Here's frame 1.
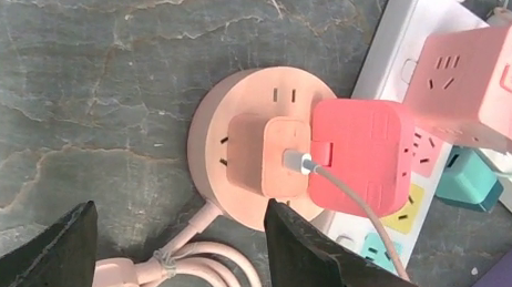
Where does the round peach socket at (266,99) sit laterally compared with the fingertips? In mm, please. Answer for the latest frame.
right by 48 mm
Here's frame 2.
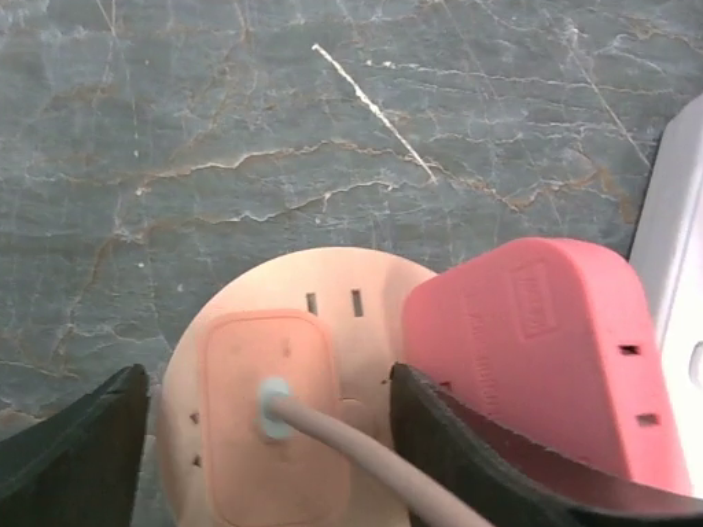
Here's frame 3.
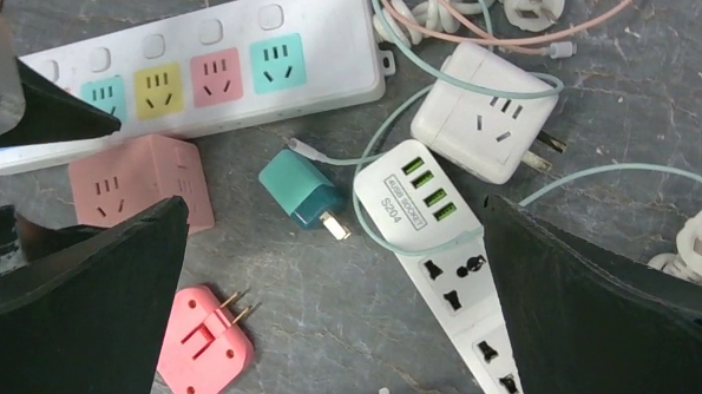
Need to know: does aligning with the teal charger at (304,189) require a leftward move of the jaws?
yes
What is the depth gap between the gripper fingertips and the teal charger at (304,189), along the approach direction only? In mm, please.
86 mm
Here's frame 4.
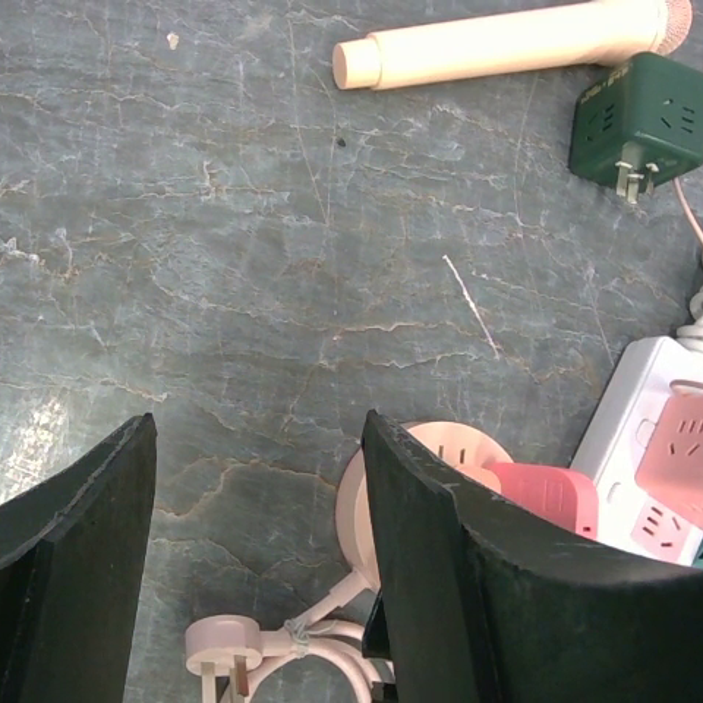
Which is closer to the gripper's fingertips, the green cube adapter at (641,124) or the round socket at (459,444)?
the round socket
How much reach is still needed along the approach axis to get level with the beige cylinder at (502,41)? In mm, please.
298 mm
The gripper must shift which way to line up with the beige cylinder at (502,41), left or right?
right
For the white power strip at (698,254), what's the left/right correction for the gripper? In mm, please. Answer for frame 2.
right by 127 mm
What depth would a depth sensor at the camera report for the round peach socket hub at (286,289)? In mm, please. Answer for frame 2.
142 mm
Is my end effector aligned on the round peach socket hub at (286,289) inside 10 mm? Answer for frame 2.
no
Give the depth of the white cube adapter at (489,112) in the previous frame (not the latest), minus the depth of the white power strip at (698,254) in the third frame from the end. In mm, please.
83 mm
